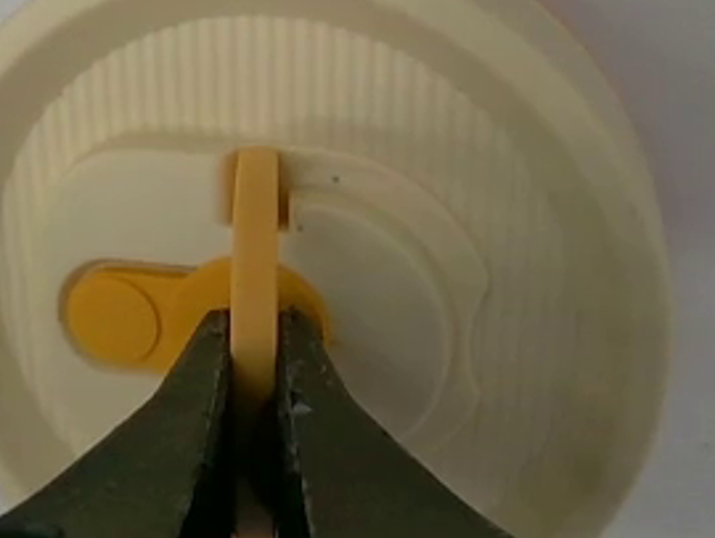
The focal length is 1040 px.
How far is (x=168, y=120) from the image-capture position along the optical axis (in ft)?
0.473

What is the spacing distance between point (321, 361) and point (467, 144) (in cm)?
3.8

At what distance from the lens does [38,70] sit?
14.0 centimetres

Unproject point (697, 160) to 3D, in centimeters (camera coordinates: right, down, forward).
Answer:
(6.5, -2.1, 20.3)

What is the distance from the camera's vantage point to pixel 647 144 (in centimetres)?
20.2

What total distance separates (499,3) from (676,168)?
7.8 cm

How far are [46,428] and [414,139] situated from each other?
77 mm

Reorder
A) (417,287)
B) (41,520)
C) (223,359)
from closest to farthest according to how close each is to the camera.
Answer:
(41,520)
(223,359)
(417,287)

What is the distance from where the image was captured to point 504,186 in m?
0.143

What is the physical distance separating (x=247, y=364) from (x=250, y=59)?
1.65 inches

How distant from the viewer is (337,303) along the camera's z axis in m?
0.152

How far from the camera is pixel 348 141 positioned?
143 millimetres

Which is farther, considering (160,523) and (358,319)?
(358,319)

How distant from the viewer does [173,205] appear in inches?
5.77

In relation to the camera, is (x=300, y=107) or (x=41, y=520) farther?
(x=300, y=107)

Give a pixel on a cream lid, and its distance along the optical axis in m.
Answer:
(496, 162), 0.142 m

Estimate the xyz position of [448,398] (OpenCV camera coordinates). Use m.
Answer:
(0.013, 0.019, 0.157)

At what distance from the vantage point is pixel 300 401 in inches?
4.32
